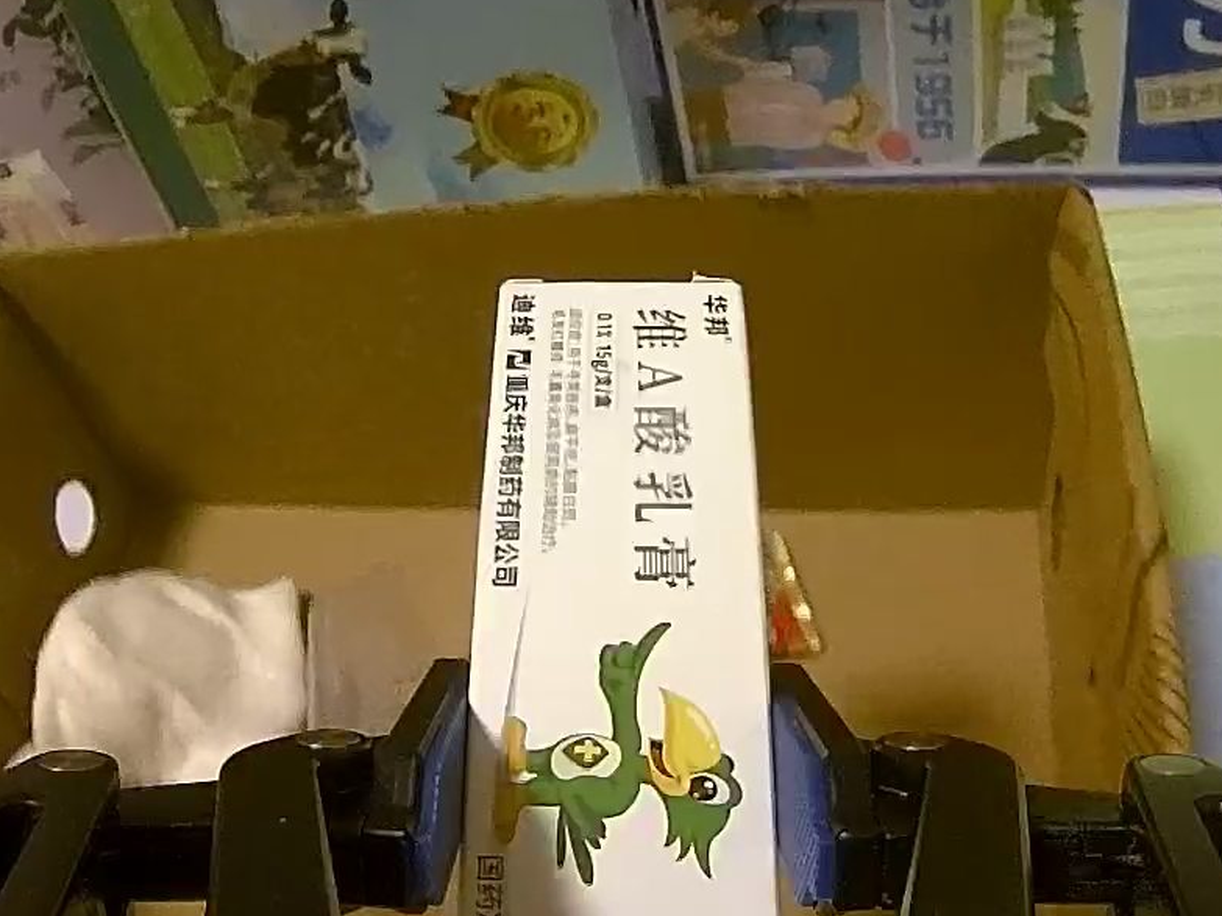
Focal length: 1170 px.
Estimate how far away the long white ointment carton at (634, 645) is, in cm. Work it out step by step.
Actual size ≈ 3.5 cm
Edges: (470, 648), (770, 643)
Size in pixels = √((770 - 470)² + (648 - 643)²) = 300 px
Depth = focal length × actual size / size in pixels = 1170 × 3.5 / 300 = 13.7 cm
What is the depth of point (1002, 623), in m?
0.34
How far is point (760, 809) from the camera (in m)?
0.12
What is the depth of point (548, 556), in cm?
14.3
